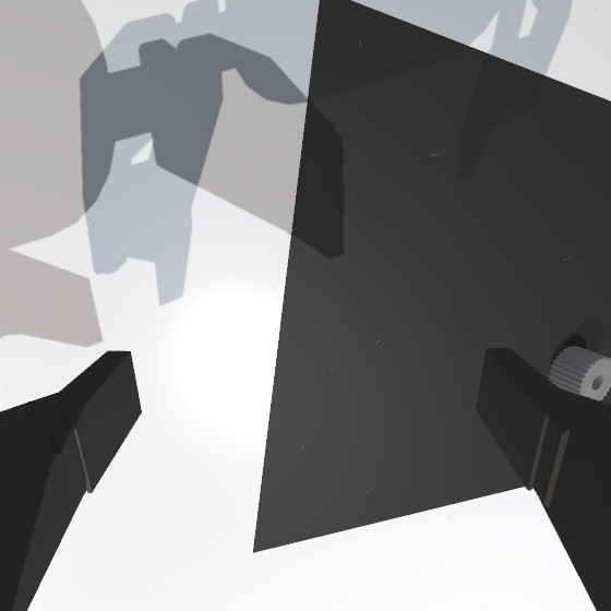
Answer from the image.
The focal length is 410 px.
Compute the left/right, up/down and forward/back components of the move to pixel <359, 258>, in the hand frame. Answer: right by 2.0cm, up by 1.8cm and forward by 6.1cm
camera image wise should i go up or down to be aiming at pixel <432, 54> Answer: up
Is the gear at a distance of less than 10cm from the tips of the gripper fingers? Answer: nope
lateral delta fingertips to pixel <8, 290> Answer: left by 8.6cm
Pixel <432, 54> sideways from the fingers: how far? Answer: right by 4.6cm
remaining end effector advance to pixel <432, 54>? Answer: 7.8cm
Along the direction of approach, how far does pixel <8, 290> lie ahead of the tips? Answer: 1.5cm
